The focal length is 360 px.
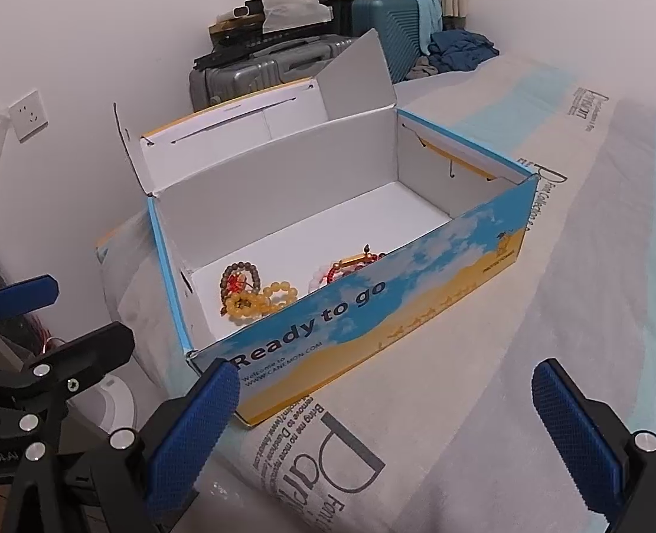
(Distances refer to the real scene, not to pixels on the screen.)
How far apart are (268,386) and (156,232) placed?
16.7 centimetres

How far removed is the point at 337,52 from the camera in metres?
0.831

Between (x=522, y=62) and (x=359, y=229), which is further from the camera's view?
(x=522, y=62)

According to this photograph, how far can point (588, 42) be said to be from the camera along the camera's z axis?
2.551 ft

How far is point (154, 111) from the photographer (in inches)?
32.94

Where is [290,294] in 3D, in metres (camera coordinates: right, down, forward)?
(-0.040, 0.029, 0.383)

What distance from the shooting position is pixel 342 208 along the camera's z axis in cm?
48.8

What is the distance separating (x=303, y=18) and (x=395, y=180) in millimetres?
594

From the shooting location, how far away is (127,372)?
38.33 inches

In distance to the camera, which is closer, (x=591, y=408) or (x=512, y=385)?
(x=591, y=408)

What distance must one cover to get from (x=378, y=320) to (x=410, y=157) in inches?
10.71

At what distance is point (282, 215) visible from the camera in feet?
1.509

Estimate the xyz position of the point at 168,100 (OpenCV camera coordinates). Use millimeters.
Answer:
(-450, -438, 848)

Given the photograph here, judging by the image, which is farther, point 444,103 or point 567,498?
point 444,103

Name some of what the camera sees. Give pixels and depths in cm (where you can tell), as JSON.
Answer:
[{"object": "brown bead bracelet", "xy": [240, 275]}, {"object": "bed", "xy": [646, 292], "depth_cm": 32.3}, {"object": "open shoebox", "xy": [380, 292], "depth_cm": 26.8}]

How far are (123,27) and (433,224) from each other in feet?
2.906

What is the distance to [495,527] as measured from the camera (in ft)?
0.648

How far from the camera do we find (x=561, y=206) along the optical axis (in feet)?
1.521
